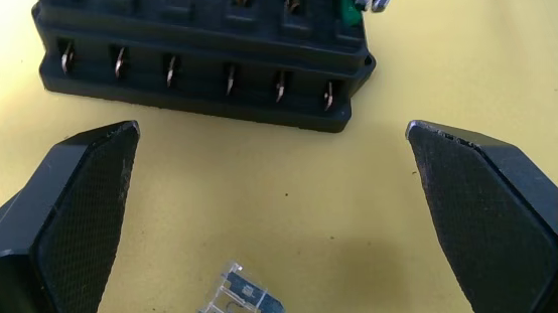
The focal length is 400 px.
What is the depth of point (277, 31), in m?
0.11
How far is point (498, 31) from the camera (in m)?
0.15
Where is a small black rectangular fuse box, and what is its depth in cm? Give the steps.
Location: (180, 27)
Opposite edges: (38, 2), (369, 52)
Apparent span = √((369 − 38)² + (52 − 2)²) = 335 px
Actual span ≈ 8.9 cm
Distance = focal length × actual span ÷ apparent span = 400 × 8.9 ÷ 335 = 10.6 cm
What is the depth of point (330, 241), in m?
0.11
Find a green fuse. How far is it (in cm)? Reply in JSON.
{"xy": [351, 15], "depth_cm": 10.9}
